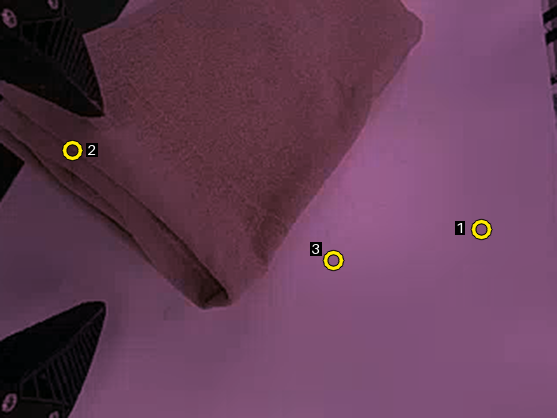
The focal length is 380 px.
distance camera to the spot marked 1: 16.4 inches.
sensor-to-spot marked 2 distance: 7.3 inches.
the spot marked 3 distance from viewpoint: 11.2 inches.
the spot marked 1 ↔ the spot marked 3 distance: 8.6 inches.
